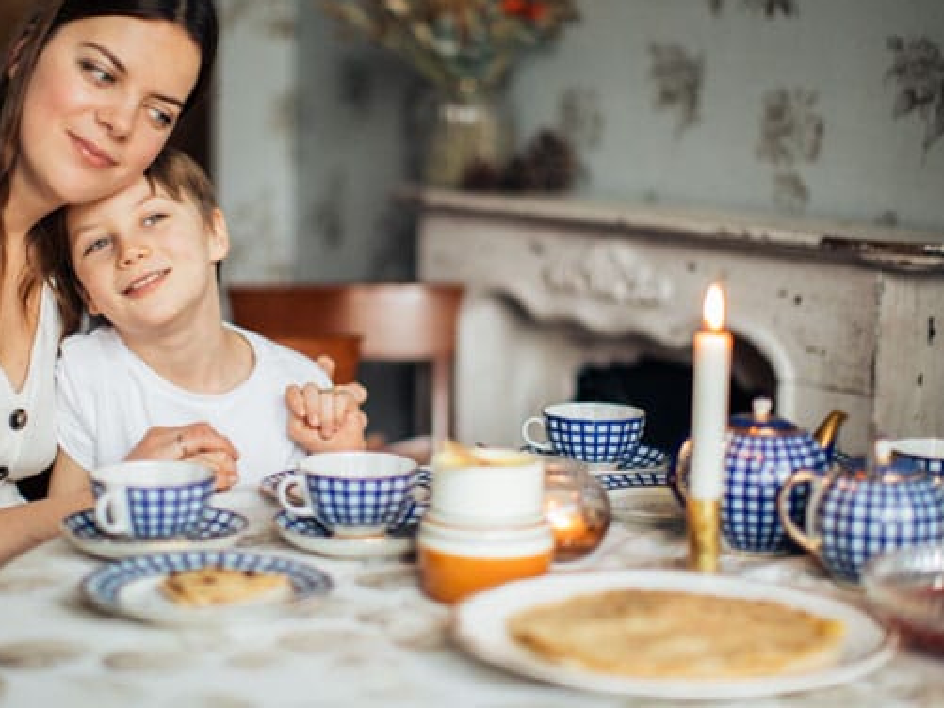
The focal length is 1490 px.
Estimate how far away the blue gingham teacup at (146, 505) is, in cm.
129.7
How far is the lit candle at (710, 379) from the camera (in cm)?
123.2
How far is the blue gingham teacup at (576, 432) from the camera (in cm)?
162.1
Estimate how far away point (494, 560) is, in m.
1.205
